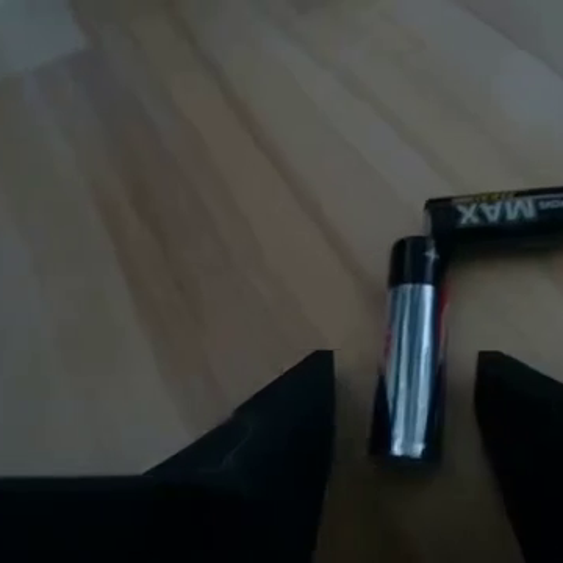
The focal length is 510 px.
Q: Needed: the hand-frame displacement taking the fingertips to the silvery-and-black battery at pixel (415, 363). I need it in cm.
A: 0.1 right, 0.6 up, 0.7 back
